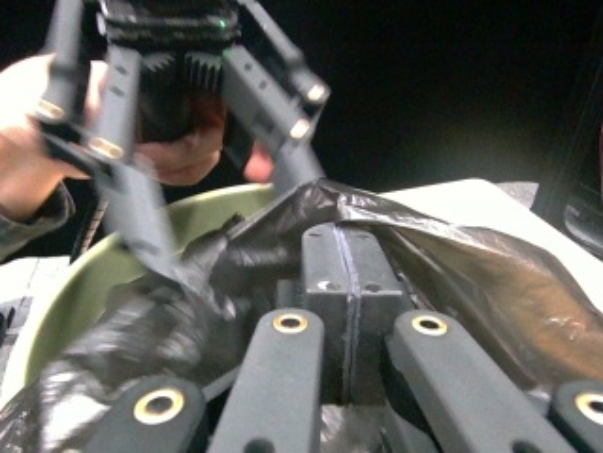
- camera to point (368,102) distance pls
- 1.284 m
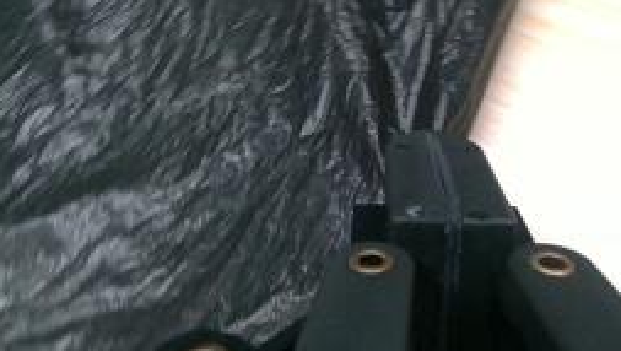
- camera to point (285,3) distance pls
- 0.203 m
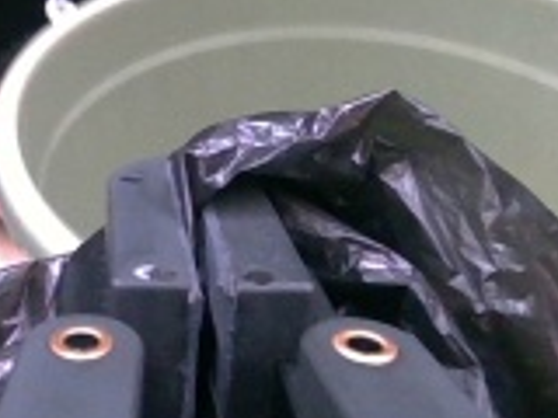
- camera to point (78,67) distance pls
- 0.255 m
